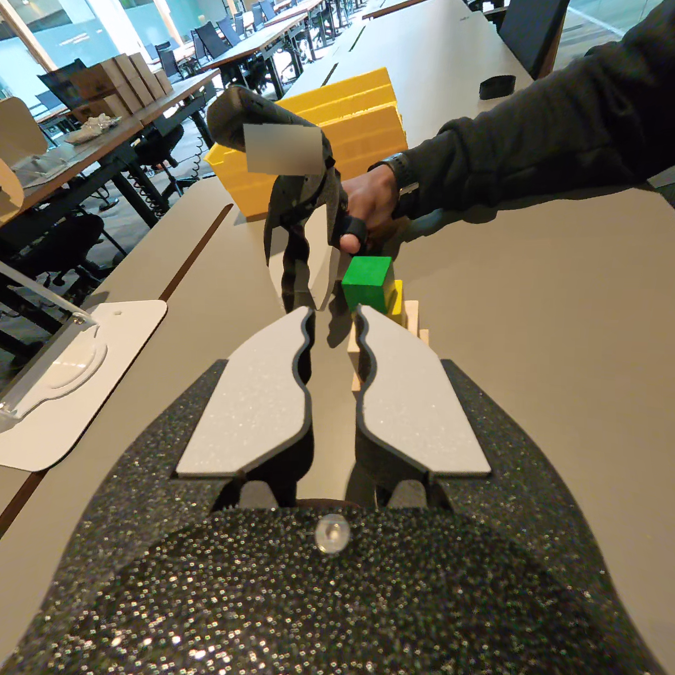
What is the depth value of the point at (110,196), in inches? 143.1 inches
What's the distance between the point at (199,457) and the point at (530,413), in inches? 8.7 inches
What's the depth of the point at (529,369) in this frame, in inches? 8.9 inches
What's the range from the camera to the point at (199,457), in inches? 2.6 inches
The point at (530,413) is how far from the camera, in inches? 8.2 inches
how far apart the point at (110,196) and the point at (611,514)
Give it in inches. 194.7 inches
depth of the point at (611,514)
Give it in inches. 6.5 inches
